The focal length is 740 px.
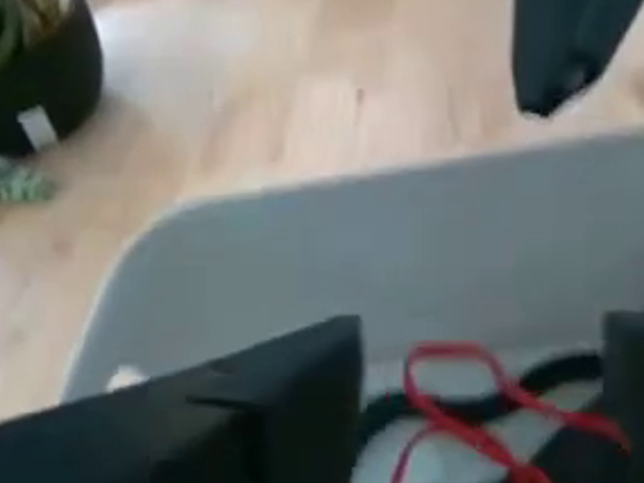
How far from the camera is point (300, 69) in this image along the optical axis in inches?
15.36

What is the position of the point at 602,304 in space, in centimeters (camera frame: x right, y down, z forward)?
(8.2, 1.9, 20.9)

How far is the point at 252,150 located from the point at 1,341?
134 millimetres

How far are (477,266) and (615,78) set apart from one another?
155 millimetres

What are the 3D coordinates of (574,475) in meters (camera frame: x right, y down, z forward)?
(0.067, 0.062, 0.190)

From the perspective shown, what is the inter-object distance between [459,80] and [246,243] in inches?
6.95

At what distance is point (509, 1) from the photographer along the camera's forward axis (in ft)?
1.233

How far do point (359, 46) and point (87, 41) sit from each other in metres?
0.142

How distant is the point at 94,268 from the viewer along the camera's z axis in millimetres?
331

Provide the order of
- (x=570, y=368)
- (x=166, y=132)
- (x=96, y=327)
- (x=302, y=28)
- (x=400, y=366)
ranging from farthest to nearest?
(x=302, y=28)
(x=166, y=132)
(x=400, y=366)
(x=570, y=368)
(x=96, y=327)

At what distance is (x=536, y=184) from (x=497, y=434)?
0.075 meters

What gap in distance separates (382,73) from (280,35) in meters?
0.085

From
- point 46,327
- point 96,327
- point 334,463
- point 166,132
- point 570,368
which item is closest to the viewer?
point 334,463

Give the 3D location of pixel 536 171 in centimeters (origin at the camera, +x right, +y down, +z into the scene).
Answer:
(5.5, -1.8, 18.1)

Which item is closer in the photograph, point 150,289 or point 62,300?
point 150,289

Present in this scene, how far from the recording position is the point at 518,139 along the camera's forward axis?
0.303m

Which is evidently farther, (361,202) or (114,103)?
(114,103)

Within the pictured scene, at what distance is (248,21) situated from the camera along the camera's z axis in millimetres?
442

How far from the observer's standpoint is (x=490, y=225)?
195mm

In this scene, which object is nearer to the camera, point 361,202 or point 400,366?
point 361,202

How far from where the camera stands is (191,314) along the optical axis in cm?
21.2

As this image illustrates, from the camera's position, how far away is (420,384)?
0.230m

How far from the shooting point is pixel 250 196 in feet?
0.650
